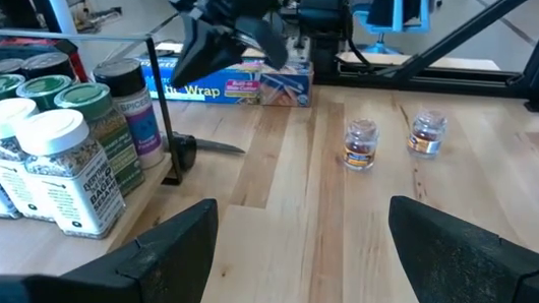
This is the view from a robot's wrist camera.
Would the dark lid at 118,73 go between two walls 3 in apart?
yes
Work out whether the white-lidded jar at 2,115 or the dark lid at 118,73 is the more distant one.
the dark lid
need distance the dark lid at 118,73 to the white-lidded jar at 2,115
around 3.7 in
